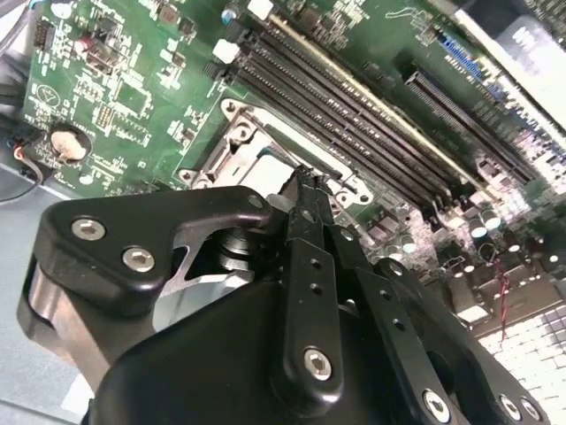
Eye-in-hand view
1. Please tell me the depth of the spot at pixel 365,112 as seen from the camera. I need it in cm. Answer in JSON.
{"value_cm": 17.3}
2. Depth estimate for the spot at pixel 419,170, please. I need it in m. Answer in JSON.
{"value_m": 0.194}
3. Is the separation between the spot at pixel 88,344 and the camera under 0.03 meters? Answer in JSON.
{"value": false}
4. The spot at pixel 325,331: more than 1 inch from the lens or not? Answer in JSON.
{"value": true}
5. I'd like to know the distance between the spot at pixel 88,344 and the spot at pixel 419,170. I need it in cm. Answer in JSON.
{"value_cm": 17.8}
